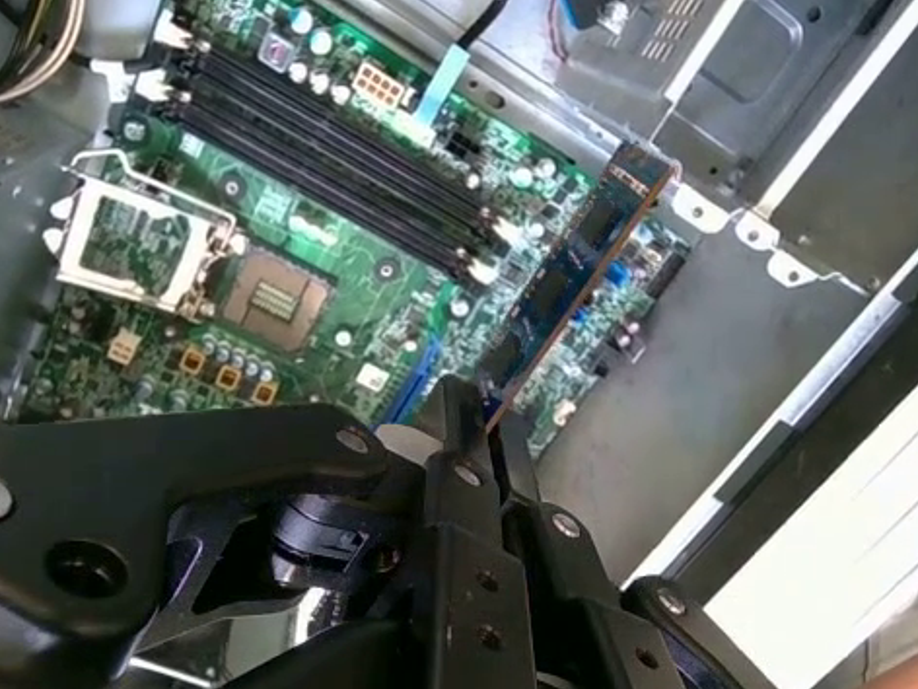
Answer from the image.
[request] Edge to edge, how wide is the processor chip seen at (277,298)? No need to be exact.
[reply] 4 cm or so.
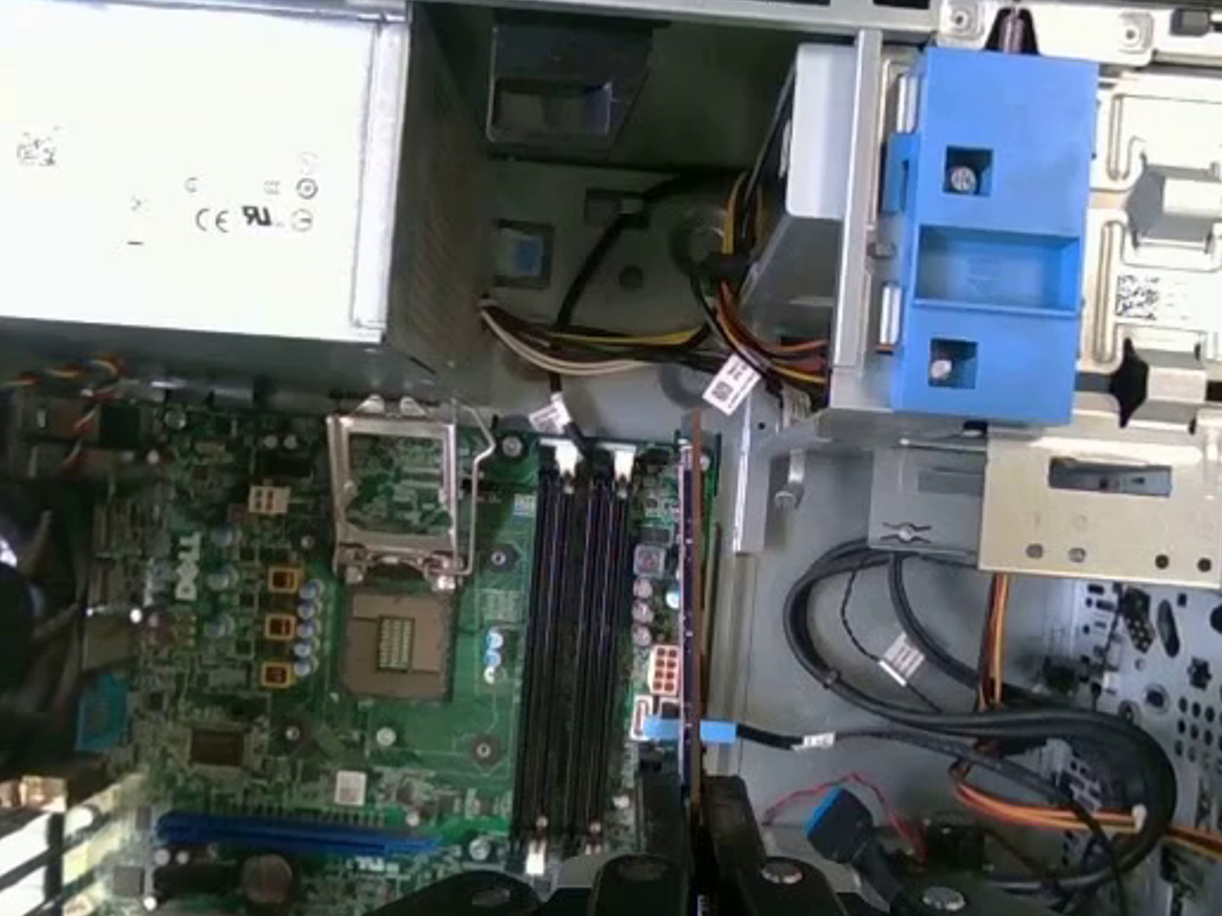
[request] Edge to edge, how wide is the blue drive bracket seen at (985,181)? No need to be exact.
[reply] 4 cm or so.
